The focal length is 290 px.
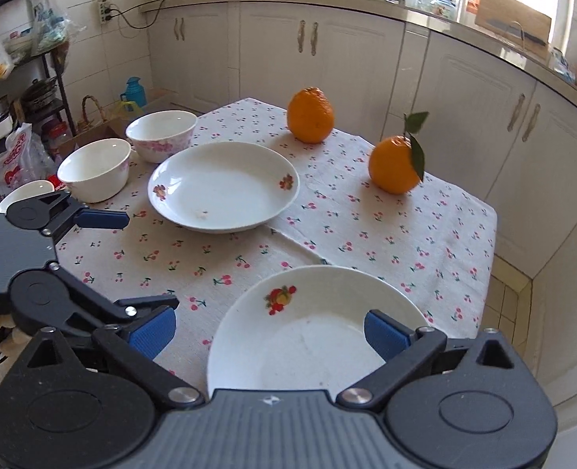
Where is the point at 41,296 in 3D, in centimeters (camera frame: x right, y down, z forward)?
(-14.8, 3.7, 12.7)

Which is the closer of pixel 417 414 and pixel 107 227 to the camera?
pixel 417 414

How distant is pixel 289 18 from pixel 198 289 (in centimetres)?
115.1

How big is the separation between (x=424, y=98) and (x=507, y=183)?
41.5 centimetres

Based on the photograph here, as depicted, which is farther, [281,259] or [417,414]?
[281,259]

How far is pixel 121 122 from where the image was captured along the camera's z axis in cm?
118.7

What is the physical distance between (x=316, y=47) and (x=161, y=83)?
123.7 centimetres

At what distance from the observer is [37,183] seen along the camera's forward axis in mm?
290

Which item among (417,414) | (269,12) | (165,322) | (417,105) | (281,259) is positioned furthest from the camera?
(269,12)

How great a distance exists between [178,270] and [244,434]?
261mm

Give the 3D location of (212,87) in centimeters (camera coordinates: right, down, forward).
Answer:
(-40.7, -81.0, 143.3)

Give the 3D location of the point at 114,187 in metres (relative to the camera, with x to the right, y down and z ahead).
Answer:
(-0.228, -0.063, 0.334)

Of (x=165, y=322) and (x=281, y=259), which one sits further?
(x=281, y=259)

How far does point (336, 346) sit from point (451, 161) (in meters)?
0.954

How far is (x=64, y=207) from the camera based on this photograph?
21.6cm

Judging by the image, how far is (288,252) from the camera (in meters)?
0.312

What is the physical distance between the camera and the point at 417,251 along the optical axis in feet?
1.097

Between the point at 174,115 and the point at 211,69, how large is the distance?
3.859ft

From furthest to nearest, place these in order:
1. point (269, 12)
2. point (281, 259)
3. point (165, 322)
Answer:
point (269, 12), point (281, 259), point (165, 322)

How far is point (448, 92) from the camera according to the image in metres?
0.790

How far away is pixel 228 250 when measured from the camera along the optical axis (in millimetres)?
306

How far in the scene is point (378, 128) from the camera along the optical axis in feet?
3.413

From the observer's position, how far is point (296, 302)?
9.85 inches
